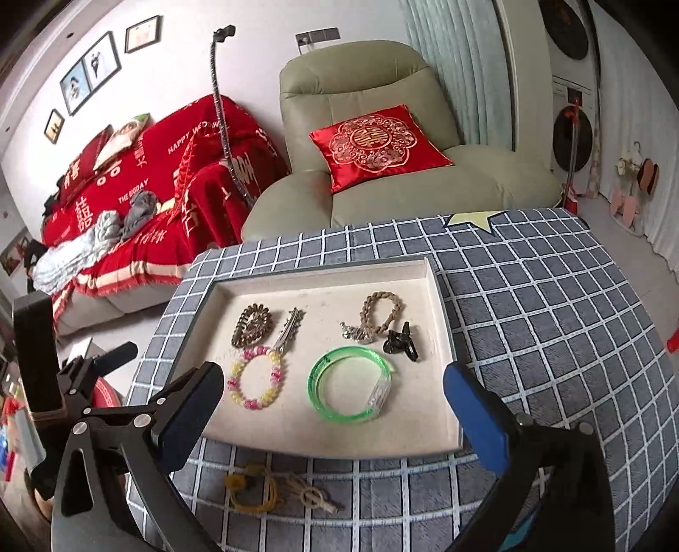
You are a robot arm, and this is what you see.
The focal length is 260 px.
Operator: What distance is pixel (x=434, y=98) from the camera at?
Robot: Roughly 88.2 centimetres.
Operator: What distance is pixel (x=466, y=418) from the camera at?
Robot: Roughly 8.1 centimetres.
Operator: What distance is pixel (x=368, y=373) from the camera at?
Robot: Roughly 23.4 centimetres.
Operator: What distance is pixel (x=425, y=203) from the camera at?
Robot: Roughly 60.7 centimetres.
